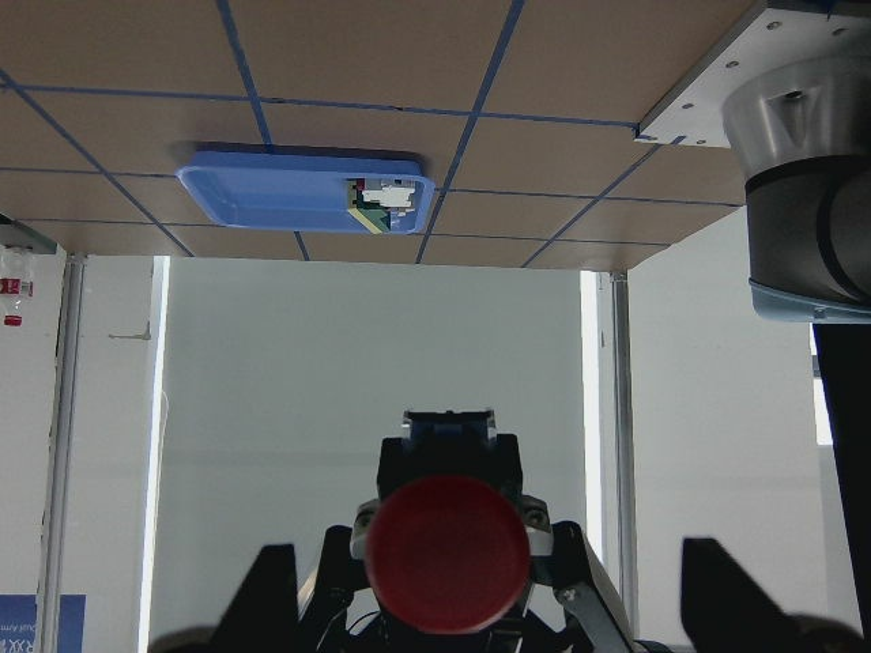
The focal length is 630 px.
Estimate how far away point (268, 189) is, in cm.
93.3
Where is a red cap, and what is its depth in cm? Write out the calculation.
Position in the image: (445, 540)
Opposite edges: (366, 555), (530, 555)
Apparent size = 530 - 366 = 164 px
Real size ≈ 3.8 cm
Depth = focal length × real size / apparent size = 630 × 3.8 / 164 = 14.6 cm
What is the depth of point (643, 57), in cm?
59.1
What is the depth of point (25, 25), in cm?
54.2
